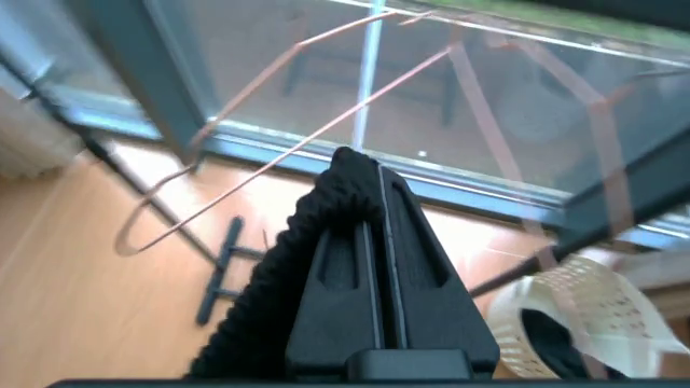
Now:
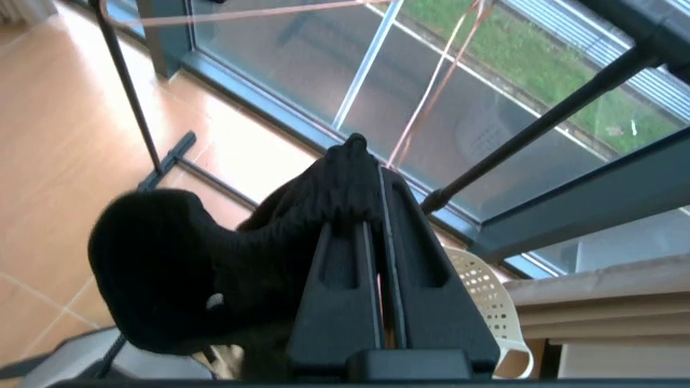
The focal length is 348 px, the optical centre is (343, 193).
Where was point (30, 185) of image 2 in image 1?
[112, 323]
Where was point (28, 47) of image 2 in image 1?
[68, 190]
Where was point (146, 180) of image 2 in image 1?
[211, 279]
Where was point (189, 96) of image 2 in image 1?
[222, 180]
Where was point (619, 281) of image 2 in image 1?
out of view
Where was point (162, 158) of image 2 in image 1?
[217, 254]
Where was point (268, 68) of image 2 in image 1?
[287, 126]
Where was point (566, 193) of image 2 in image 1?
[666, 151]
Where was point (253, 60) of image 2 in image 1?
[270, 124]
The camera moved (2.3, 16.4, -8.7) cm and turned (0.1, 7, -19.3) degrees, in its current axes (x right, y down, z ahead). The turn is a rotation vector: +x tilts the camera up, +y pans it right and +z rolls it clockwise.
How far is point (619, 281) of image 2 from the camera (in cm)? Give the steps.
In image 1: out of view, so can't triangulate
Estimated depth ≈ 97.6 cm
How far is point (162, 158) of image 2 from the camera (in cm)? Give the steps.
In image 1: (217, 254)
Lens distortion: small
Corrected for the turn = (217, 254) rotated by (-0.1, -7, 19.3) degrees = (153, 203)
Shift in y = 203 - 158 = 45 px
Pixels from centre = 203 - 193 = 10 px
Depth = (focal length · move down - pixels from centre · move ahead) / shift = (348 · 16.4 - 10 · (-8.7)) / 45 = (5707.2 - (-87)) / 45 = 5794.2 / 45 = 128.8 cm
